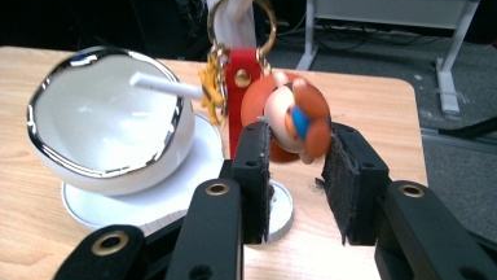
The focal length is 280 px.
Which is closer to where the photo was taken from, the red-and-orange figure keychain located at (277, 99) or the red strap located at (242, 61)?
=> Comparing the red-and-orange figure keychain located at (277, 99) and the red strap located at (242, 61), the smaller distance from the camera belongs to the red-and-orange figure keychain.
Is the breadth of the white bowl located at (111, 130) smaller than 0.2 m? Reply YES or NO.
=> YES
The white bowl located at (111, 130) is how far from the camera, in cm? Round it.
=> From where the picture was taken, the white bowl located at (111, 130) is about 29 cm away.
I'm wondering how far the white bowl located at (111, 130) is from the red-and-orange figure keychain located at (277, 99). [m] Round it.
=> distance from the red-and-orange figure keychain located at (277, 99) to the white bowl located at (111, 130) is roughly 0.25 m
